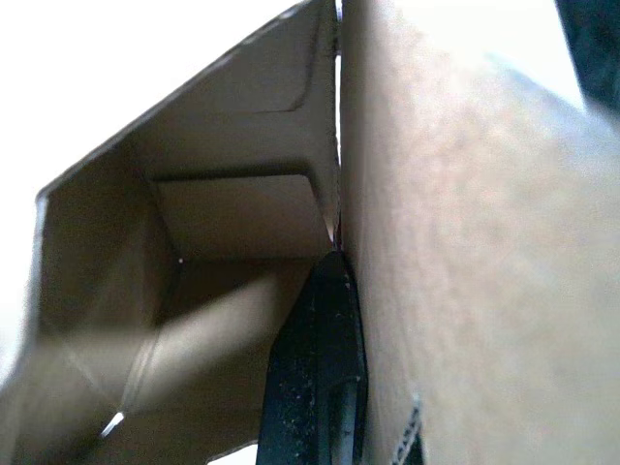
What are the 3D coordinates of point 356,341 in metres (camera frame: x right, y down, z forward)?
(0.007, 0.018, 0.061)

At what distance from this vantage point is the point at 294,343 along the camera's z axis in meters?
0.063

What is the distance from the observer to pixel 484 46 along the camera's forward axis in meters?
0.042

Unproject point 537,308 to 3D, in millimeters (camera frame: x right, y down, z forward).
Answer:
(19, 6, 31)

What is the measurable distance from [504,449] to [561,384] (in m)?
0.017

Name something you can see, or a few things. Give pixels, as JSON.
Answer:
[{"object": "open box", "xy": [223, 222]}]

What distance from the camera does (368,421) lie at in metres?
0.064

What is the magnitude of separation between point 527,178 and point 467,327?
0.61 inches

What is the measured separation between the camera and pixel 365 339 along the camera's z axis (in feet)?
0.220

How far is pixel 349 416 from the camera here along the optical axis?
2.26 inches

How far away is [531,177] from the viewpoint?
3.3 cm

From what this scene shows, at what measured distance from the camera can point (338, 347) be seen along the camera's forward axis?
6.1 cm

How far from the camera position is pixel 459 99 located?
0.040m

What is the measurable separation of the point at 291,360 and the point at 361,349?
11 mm
